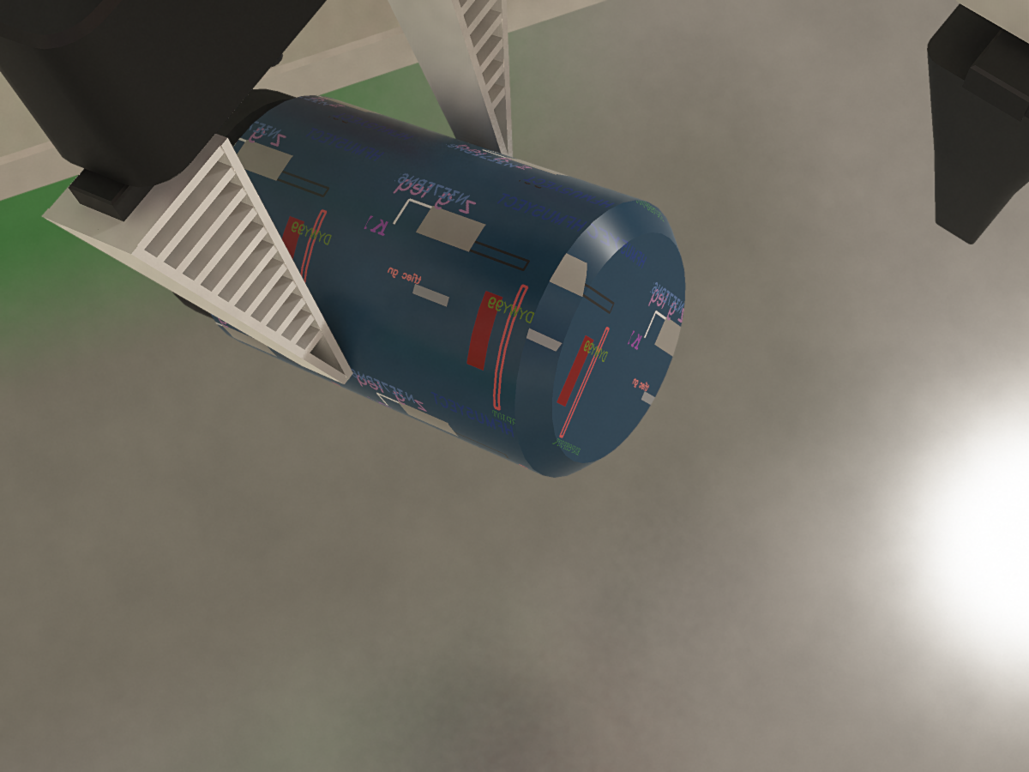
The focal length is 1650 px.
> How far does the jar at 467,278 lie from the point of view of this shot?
approximately 14.7 inches
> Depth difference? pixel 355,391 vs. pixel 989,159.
approximately 5.8 inches
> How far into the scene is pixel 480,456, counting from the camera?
approximately 51.1 inches
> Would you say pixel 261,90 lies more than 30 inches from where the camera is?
no
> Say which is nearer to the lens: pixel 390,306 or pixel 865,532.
pixel 390,306
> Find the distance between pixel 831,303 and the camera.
approximately 52.7 inches
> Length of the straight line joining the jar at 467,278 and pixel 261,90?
approximately 4.1 inches
